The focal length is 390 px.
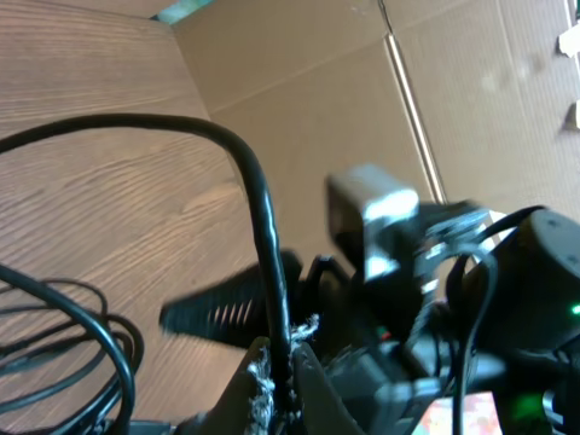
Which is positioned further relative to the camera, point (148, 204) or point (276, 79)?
point (276, 79)

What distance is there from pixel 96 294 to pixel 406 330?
47.1cm

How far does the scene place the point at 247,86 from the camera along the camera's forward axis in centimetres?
89.0

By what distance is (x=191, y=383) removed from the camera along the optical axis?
639mm

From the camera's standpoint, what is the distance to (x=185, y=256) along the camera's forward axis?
0.713m

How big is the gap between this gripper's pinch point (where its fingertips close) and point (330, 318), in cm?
10.1

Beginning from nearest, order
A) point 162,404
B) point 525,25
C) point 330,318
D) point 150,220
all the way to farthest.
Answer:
point 330,318, point 162,404, point 150,220, point 525,25

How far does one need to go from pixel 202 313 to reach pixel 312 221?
0.775 metres

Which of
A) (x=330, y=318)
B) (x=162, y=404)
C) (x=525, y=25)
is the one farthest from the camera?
(x=525, y=25)

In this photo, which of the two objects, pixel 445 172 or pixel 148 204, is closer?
pixel 148 204

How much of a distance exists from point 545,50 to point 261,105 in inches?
22.24

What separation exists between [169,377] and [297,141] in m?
0.557

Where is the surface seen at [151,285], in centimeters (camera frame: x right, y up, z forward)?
(-22.0, -10.8, 62.0)

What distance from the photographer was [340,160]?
35.15 inches

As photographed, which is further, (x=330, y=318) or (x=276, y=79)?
(x=276, y=79)

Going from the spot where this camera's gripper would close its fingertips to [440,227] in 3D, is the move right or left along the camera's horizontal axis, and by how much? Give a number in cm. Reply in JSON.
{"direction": "right", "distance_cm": 6.1}

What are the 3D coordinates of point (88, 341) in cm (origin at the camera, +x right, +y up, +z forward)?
(-25.8, -15.9, 49.8)

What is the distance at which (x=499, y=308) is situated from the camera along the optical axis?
19.9 cm

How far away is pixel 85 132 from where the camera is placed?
584 millimetres

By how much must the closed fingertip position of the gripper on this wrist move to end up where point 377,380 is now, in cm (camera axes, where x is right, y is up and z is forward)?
(3.6, -3.0, 5.9)

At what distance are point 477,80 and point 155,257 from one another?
0.685 metres

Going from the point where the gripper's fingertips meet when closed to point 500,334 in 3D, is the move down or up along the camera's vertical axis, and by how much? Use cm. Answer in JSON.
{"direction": "down", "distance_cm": 2.6}

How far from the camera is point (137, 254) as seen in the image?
612 mm

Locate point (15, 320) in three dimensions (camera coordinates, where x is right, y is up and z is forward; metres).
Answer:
(-0.303, -0.114, 0.425)

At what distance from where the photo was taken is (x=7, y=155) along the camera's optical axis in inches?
18.43

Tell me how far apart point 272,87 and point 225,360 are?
1.912 feet

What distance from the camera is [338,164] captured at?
89.9cm
